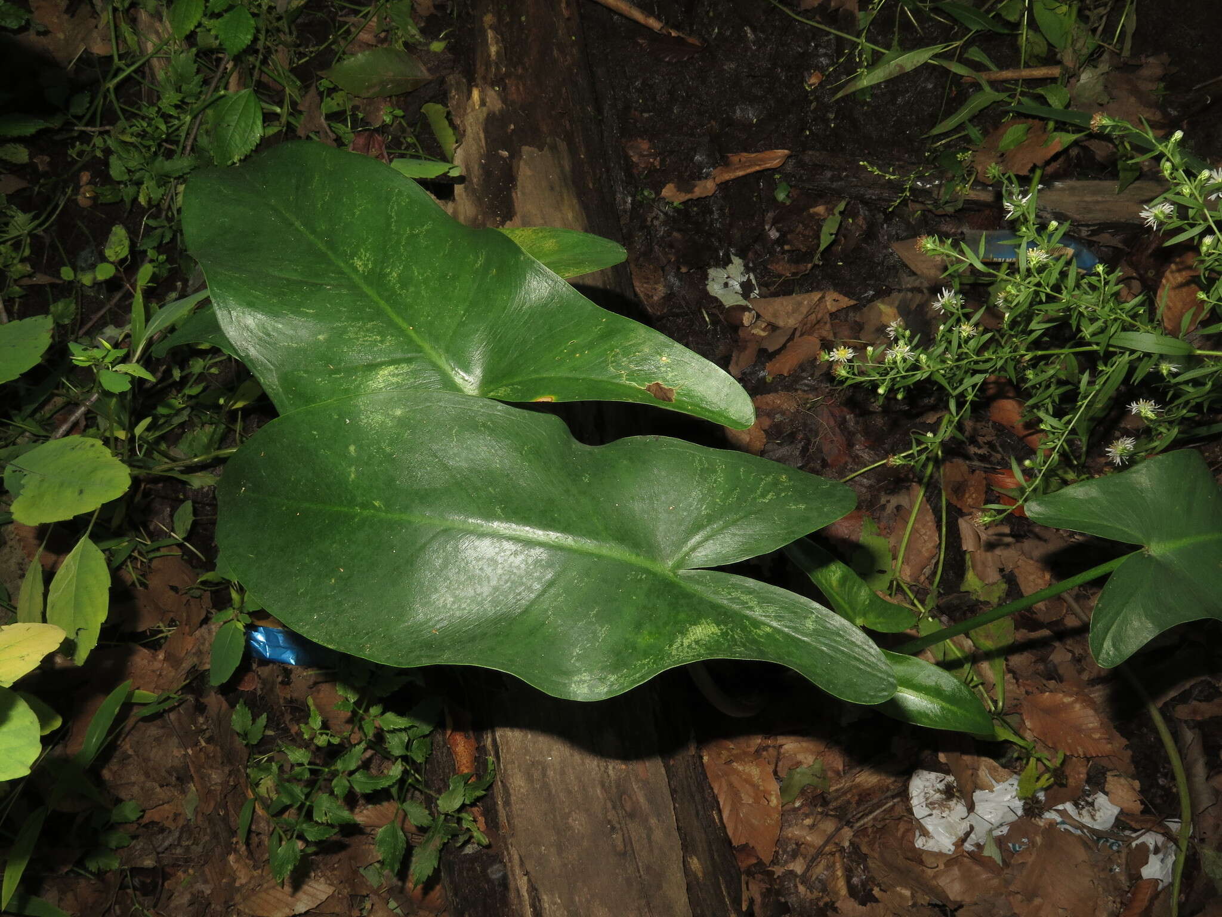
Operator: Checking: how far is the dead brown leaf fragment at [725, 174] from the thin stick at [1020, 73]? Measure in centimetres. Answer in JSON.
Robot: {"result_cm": 12}
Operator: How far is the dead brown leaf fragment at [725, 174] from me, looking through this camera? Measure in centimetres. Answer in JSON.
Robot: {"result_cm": 36}
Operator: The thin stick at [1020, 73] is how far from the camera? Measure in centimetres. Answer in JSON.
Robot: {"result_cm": 36}
